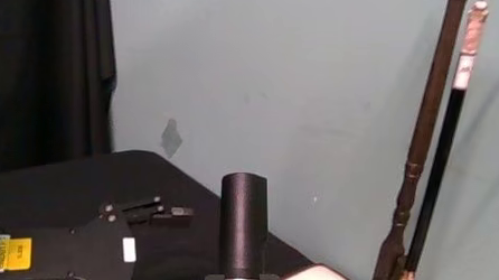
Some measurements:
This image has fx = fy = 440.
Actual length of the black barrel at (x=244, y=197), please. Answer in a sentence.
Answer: Based on the photo, the length of the black barrel at (x=244, y=197) is estimated at 0.041m.
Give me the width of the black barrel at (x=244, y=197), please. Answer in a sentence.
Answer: The black barrel at (x=244, y=197) has a width of 0.018m.
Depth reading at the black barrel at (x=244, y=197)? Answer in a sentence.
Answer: Looking through the camera, the black barrel at (x=244, y=197) is about 0.174m away.
